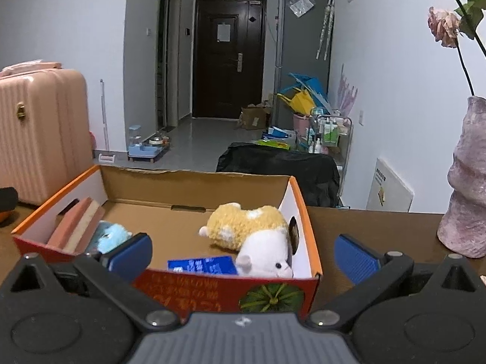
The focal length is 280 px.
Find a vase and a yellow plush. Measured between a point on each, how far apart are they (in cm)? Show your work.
Vase: at (476, 216), depth ~ 30.5 cm
Yellow plush: at (229, 225), depth ~ 33.3 cm
Difference across the image ~ 36.2 cm
Depth difference = 33.3 - 30.5 = 2.8 cm
Straight-line distance = sqrt(difference across the image**2 + depth difference**2) = sqrt(36.2**2 + 2.8**2) = 36.3 cm
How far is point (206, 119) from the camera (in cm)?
454.8
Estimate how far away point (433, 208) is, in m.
0.75
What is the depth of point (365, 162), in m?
1.47
